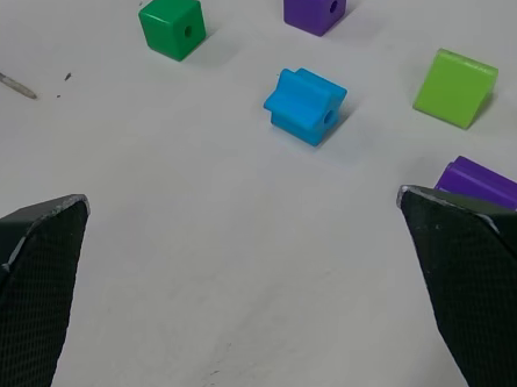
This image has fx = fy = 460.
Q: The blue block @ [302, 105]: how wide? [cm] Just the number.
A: 4
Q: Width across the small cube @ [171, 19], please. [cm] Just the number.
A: 4
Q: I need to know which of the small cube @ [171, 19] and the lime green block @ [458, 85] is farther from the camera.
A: small cube
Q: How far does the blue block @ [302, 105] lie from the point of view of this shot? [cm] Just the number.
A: 23
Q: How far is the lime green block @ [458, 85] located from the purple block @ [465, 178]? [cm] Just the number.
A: 6
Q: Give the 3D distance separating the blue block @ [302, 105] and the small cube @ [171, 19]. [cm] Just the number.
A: 10
